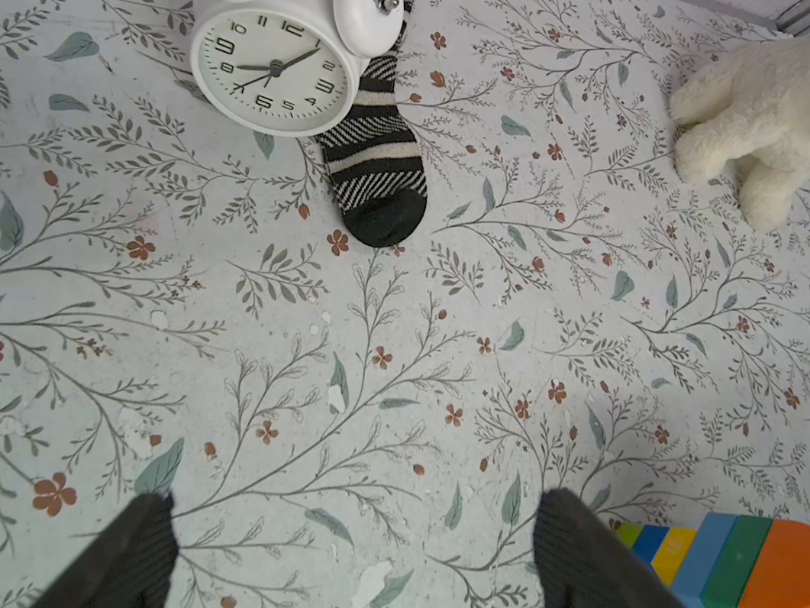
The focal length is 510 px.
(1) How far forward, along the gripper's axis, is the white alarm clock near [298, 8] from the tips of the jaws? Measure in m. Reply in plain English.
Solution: The forward distance from the fingertips along the approach axis to the white alarm clock near [298, 8] is 0.225m.
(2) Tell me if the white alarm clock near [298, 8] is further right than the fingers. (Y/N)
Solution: N
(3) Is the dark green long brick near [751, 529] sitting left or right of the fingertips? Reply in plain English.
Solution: To grasp the dark green long brick near [751, 529], the jaws have to slide right.
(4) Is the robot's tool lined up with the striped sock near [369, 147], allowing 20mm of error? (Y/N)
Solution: N
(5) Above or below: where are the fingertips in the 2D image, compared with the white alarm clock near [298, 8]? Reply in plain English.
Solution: The fingertips appear below the white alarm clock near [298, 8] in the 2D image.
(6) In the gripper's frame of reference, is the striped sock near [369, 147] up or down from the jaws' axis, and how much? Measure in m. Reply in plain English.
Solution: The gripper's vertical error to the striped sock near [369, 147], expressed in its own frame, is 0.032m down.
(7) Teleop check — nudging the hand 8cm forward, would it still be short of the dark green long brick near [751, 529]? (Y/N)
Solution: Y
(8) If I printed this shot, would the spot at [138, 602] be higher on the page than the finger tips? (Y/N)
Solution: N.
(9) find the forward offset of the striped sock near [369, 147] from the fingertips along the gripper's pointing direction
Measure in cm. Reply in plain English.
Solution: The forward offset of the striped sock near [369, 147] from the gripper's fingertips along the gripper's pointing direction is 29.9cm.
